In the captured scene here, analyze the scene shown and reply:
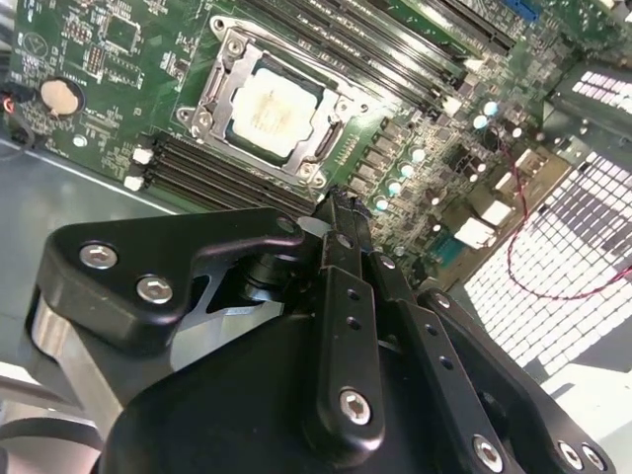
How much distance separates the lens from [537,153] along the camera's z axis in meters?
0.243

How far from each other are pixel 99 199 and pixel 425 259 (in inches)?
9.02

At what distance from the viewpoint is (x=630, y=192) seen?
0.189m

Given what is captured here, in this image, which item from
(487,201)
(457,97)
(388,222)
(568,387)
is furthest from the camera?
(388,222)

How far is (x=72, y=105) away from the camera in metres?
0.227

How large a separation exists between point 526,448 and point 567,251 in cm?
16.1

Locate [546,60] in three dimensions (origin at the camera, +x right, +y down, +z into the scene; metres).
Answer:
(0.136, -0.102, 0.226)

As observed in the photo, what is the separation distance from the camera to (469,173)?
257mm

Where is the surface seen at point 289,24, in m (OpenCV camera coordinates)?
(-0.013, -0.114, 0.210)

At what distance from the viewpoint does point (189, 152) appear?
9.74 inches

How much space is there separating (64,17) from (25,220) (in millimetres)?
111

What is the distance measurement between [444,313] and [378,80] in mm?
163

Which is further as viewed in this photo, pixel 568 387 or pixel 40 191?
pixel 40 191

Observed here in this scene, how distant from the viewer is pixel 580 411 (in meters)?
0.184

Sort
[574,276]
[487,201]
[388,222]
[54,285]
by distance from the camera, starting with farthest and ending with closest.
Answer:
[388,222] > [487,201] > [574,276] > [54,285]

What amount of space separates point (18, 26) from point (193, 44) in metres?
0.093

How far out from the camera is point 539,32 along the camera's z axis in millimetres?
217

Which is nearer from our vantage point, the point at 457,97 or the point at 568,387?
the point at 568,387

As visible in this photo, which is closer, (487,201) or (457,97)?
(457,97)

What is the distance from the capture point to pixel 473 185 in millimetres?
268

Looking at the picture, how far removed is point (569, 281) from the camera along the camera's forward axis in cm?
20.0

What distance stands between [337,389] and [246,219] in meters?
0.054

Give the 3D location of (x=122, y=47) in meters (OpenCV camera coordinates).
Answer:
(-0.106, -0.104, 0.216)
